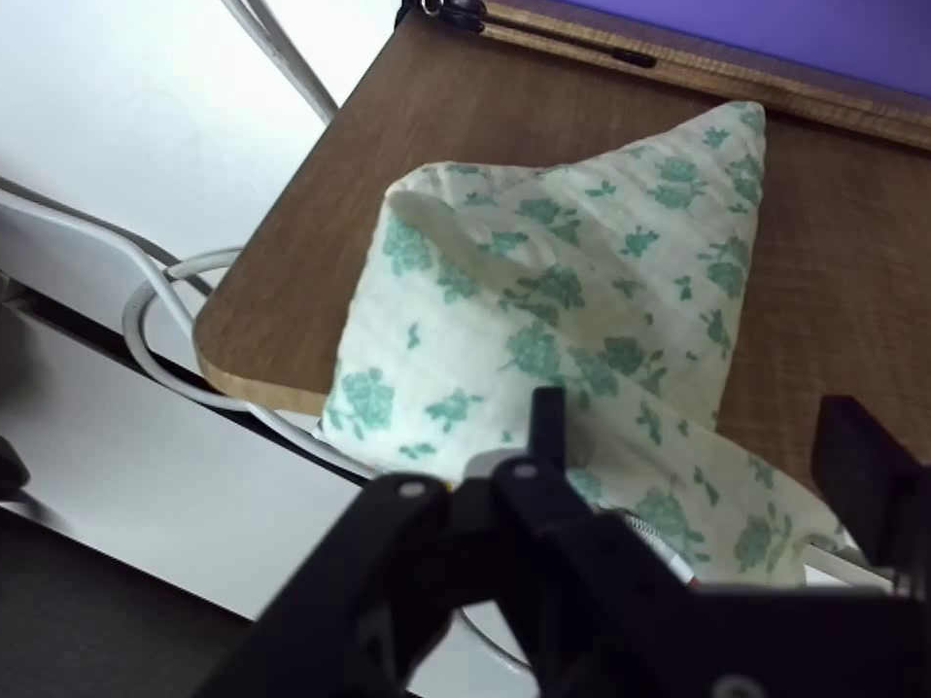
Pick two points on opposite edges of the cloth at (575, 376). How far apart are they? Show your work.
Actual size ≈ 11.4 cm
Edges: (320, 421), (733, 349)
Size in the image = √((733 − 320)² + (421 − 349)²) = 419 px
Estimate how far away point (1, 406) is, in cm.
47.5
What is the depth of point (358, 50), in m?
0.38
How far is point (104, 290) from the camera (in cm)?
43.8
